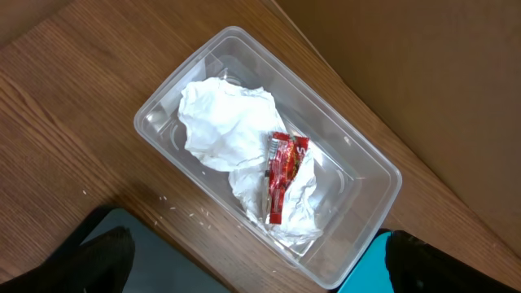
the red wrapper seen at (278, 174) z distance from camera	15.3 inches
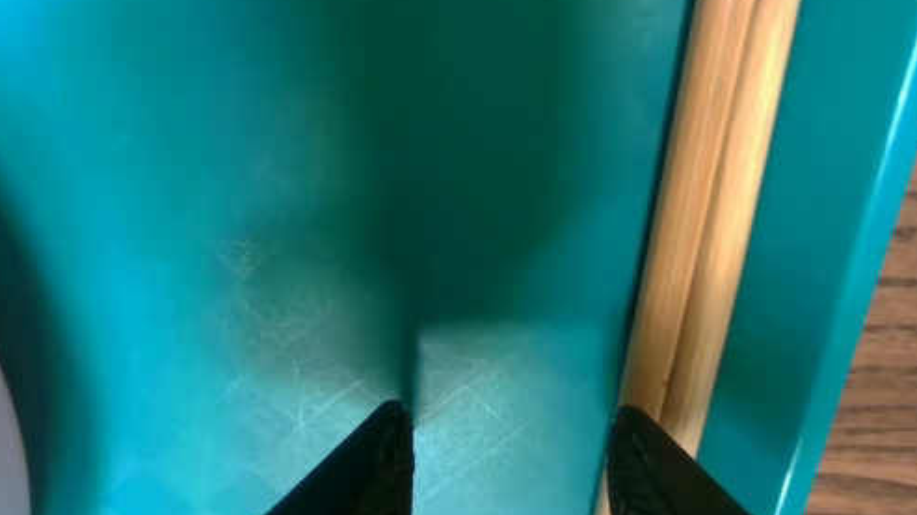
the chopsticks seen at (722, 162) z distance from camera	3.4 inches
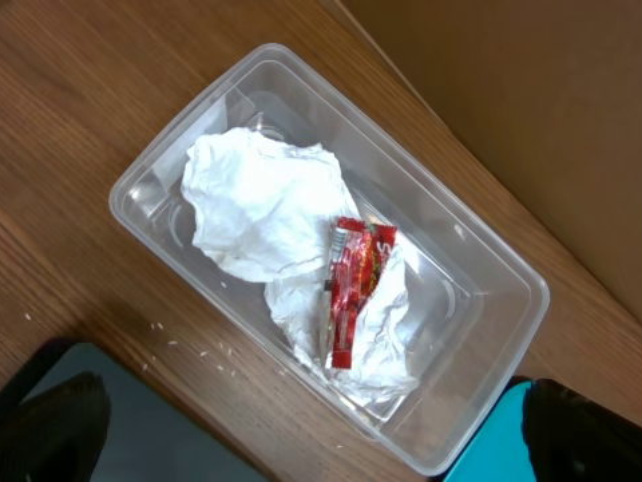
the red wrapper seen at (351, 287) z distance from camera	15.3 inches
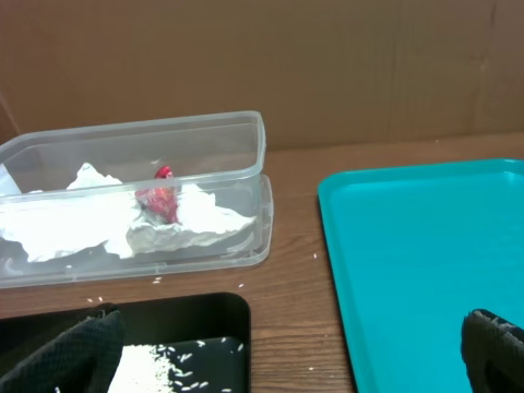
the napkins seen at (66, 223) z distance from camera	13.4 inches
